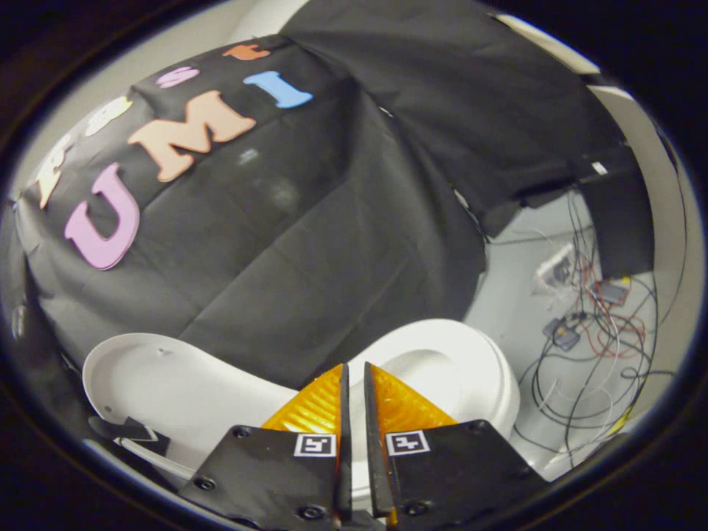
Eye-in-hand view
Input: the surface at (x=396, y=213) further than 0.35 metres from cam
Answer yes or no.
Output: yes
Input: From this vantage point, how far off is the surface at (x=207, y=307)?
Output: The surface at (x=207, y=307) has a depth from the camera of 0.562 metres.
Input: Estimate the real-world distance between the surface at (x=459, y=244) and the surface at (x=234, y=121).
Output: As the crow flies, the surface at (x=459, y=244) to the surface at (x=234, y=121) is 0.989 metres.
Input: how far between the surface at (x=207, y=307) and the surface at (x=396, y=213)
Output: The segment joining the surface at (x=207, y=307) and the surface at (x=396, y=213) has a length of 0.690 metres.
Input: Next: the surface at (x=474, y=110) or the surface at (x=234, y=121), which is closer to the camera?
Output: Out of the surface at (x=474, y=110) and the surface at (x=234, y=121), closest to the camera is the surface at (x=234, y=121).
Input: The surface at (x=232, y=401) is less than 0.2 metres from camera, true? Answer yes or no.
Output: no
